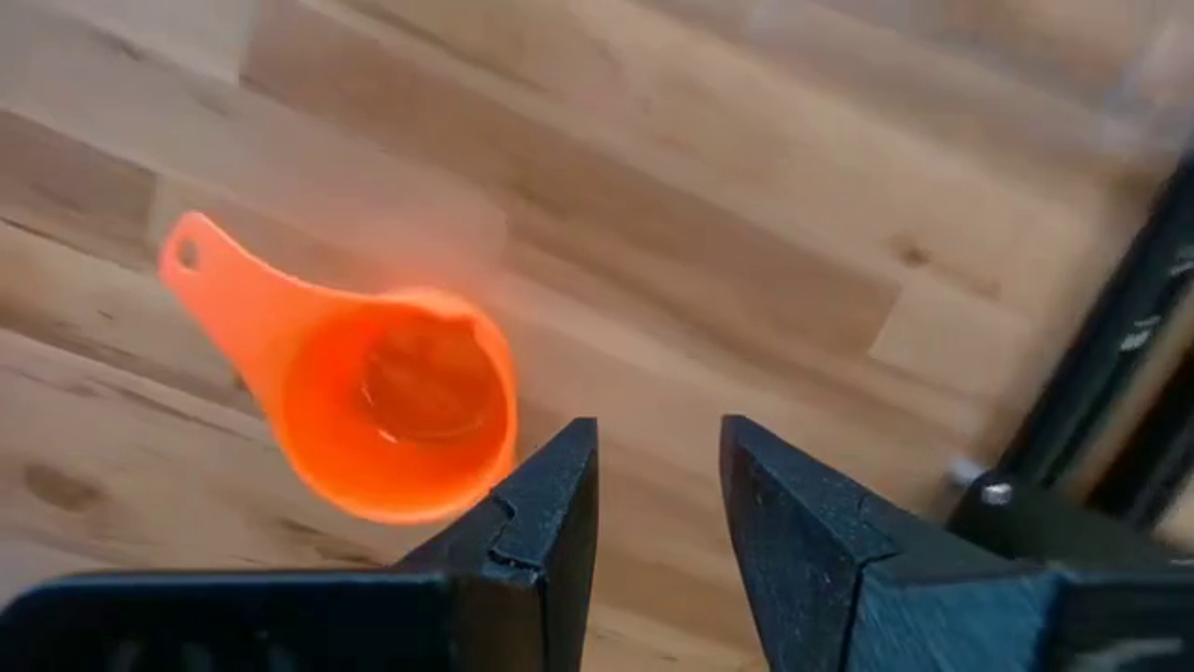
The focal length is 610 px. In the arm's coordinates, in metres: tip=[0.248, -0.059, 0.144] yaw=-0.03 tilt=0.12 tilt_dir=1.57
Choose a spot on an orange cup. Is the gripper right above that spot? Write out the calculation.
Orange cup: pixel (375, 372)
Spot straight below the gripper: (635, 293)
Error right in the image ~ -0.113 m
Error up in the image ~ -0.033 m
Image right, in the arm's axes = (cos(yaw), sin(yaw)) = (cos(-0.03), sin(-0.03)) = (1.000, -0.030)
Image up, in the arm's axes = (-sin(yaw), cos(yaw)) = (0.030, 1.000)
Move = error right * image right + error up * image up = -0.113 * (1.000, -0.030) + (-0.033) * (0.030, 1.000) = (-0.114, -0.030) m
Target = tip + move = (0.248, -0.059) + (-0.114, -0.030) = (0.134, -0.089) m
Distance to move = sqrt((-0.114)**2 + (-0.030)**2) = 0.118 m
Lined up (within 0.02 m)? 0.118 >= 0.02, so no
